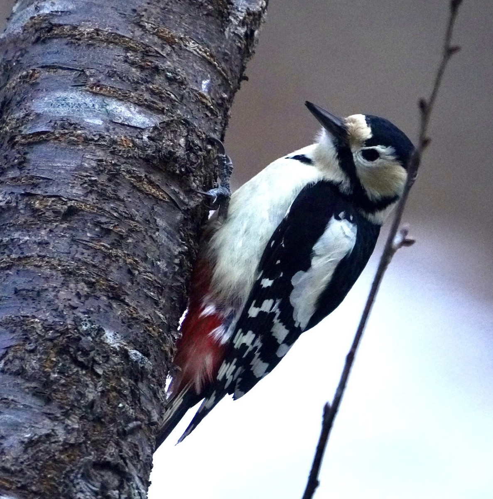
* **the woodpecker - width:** 0.07 m.
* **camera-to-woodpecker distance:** 0.53 m.
